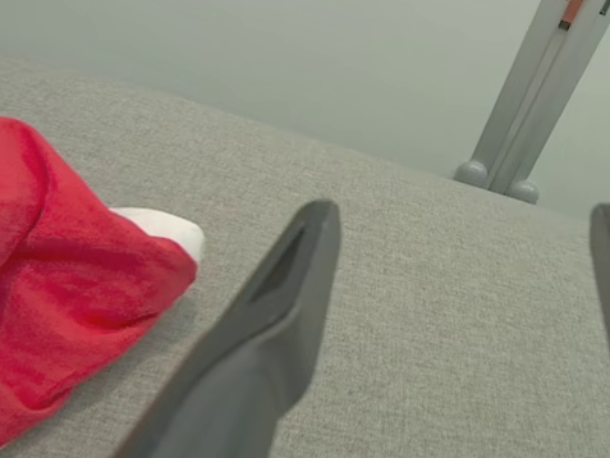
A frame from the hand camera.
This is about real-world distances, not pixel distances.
- the point at (418,335) to the point at (50,298) dist: 155 mm
- the point at (554,109) depth from viewpoint: 694 mm
- the point at (21,394)–the point at (70,305) distance: 31 mm
- depth of the point at (418,335): 299 mm
- the point at (110,375) to the point at (554,109) straight line: 603 mm
